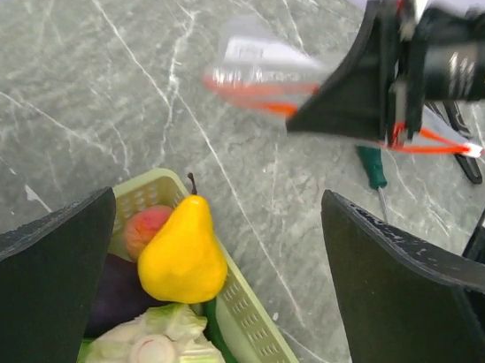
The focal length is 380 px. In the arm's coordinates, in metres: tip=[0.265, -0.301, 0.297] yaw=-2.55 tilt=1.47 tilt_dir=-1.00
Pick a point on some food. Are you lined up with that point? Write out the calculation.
Food: at (182, 268)
Going straight down, the gripper lands at: (185, 299)
Gap right in the picture ≈ -0.005 m
Gap up in the picture ≈ 0.020 m
Picture right, in the arm's axes = (cos(yaw), sin(yaw)) = (cos(-2.55), sin(-2.55)) = (-0.830, -0.558)
Picture up, in the arm's axes = (-sin(yaw), cos(yaw)) = (0.558, -0.830)
Move = gap right * picture right + gap up * picture up = -0.005 * (-0.830, -0.558) + 0.020 * (0.558, -0.830) = (0.015, -0.014) m
Goal = tip + move = (0.265, -0.301) + (0.015, -0.014) = (0.280, -0.315) m
Length of the move = sqrt(0.015^2 + (-0.014)^2) = 0.021 m
Lined up (within 0.02 m)? 0.021 >= 0.02, so no
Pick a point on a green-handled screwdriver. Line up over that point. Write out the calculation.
Green-handled screwdriver: at (370, 155)
Going straight down, the gripper lands at: (185, 299)
Gap right in the picture ≈ 0.231 m
Gap up in the picture ≈ 0.207 m
Picture right, in the arm's axes = (cos(yaw), sin(yaw)) = (cos(-2.55), sin(-2.55)) = (-0.830, -0.558)
Picture up, in the arm's axes = (-sin(yaw), cos(yaw)) = (0.558, -0.830)
Move = gap right * picture right + gap up * picture up = 0.231 * (-0.830, -0.558) + 0.207 * (0.558, -0.830) = (-0.076, -0.301) m
Goal = tip + move = (0.265, -0.301) + (-0.076, -0.301) = (0.189, -0.602) m
Length of the move = sqrt((-0.076)^2 + (-0.301)^2) = 0.310 m
Lined up before moving (within 0.02 m)? 0.310 >= 0.02, so no
